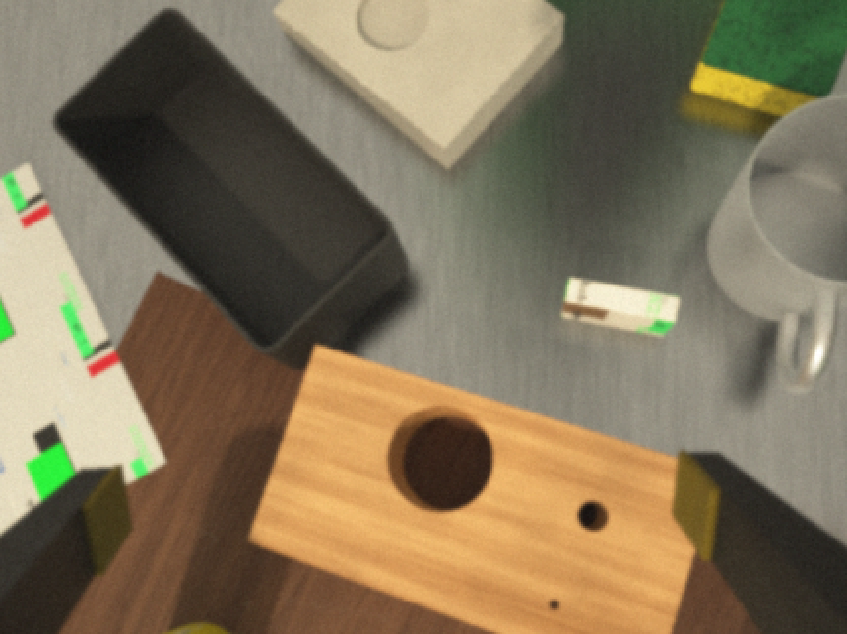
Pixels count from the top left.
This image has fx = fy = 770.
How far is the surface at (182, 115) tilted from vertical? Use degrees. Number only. 90
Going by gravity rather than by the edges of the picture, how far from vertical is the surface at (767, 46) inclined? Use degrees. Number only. 90
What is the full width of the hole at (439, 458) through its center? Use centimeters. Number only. 5.1
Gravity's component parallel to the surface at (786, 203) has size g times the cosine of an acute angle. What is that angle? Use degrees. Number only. 90
